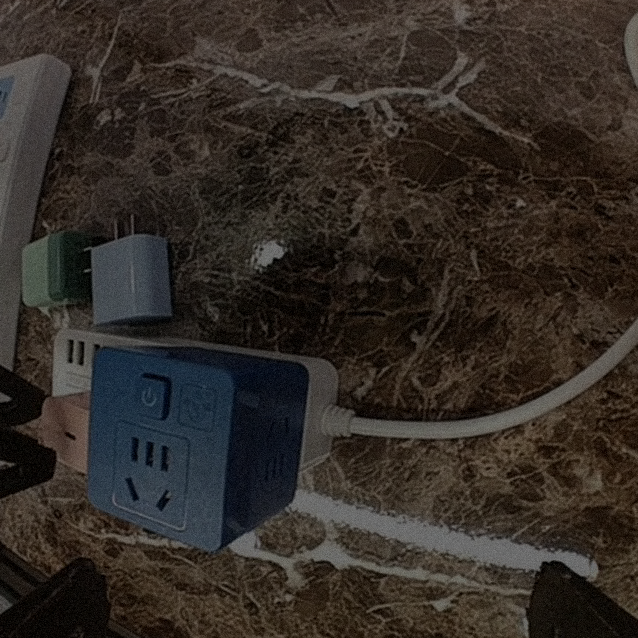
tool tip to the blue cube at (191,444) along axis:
57 millimeters
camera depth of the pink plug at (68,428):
187 millimeters
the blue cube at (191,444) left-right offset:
39 millimeters to the left
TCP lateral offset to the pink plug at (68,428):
103 millimeters to the left
